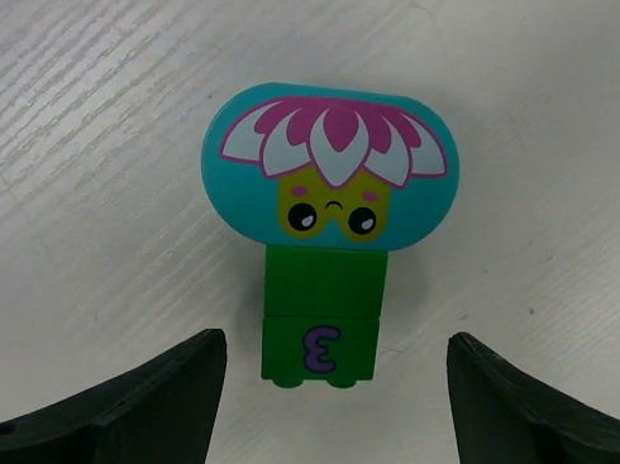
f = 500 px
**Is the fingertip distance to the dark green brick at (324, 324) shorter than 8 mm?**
Nope.

